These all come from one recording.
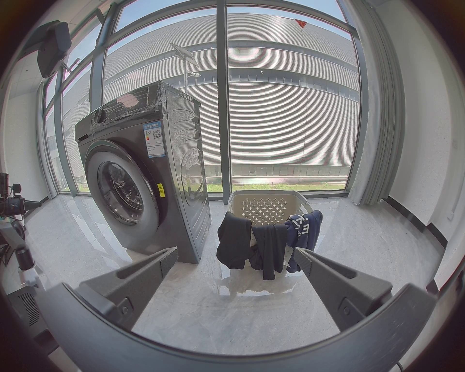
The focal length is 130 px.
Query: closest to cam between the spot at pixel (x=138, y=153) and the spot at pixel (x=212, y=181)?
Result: The spot at pixel (x=138, y=153)
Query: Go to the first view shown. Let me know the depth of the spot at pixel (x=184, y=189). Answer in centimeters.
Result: 49.2cm
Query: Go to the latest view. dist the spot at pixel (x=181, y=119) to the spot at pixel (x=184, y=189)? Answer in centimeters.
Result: 27.8cm
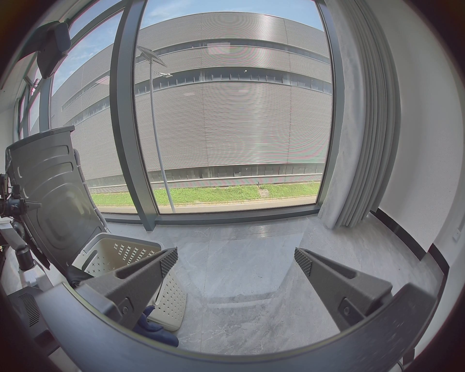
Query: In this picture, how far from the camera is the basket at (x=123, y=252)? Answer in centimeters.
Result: 39.8cm
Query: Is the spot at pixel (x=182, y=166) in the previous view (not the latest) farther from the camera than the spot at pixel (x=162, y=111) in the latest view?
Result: No
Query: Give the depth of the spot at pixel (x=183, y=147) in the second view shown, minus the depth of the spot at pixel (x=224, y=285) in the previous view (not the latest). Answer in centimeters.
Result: 27.0cm
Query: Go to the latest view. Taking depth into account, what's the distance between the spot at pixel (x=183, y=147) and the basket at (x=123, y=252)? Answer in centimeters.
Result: 68.5cm
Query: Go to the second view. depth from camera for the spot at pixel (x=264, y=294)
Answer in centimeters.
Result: 47.4cm
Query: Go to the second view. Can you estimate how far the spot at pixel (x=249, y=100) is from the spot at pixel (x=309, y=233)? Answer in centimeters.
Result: 99.3cm
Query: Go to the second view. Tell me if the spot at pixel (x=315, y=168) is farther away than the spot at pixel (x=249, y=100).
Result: Yes
